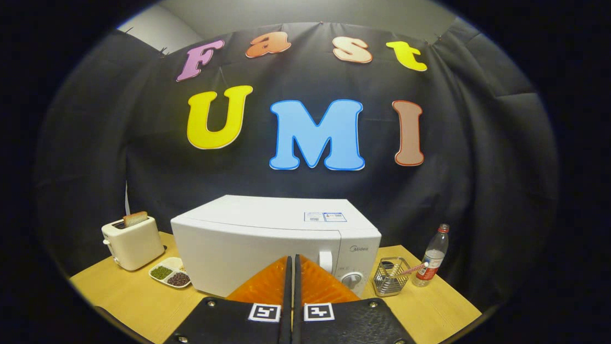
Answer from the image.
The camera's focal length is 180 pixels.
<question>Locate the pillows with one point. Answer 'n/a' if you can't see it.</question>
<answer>n/a</answer>
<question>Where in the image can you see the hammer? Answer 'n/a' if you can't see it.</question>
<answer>n/a</answer>
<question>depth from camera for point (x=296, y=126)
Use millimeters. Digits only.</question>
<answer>633</answer>
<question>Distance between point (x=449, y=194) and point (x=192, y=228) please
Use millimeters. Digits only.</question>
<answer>842</answer>
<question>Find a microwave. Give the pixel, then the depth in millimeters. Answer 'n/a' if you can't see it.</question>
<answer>(x=271, y=244), 257 mm</answer>
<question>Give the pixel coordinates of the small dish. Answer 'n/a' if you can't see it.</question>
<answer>(x=171, y=272)</answer>
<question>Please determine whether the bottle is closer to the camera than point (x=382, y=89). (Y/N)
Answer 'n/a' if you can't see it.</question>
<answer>Y</answer>
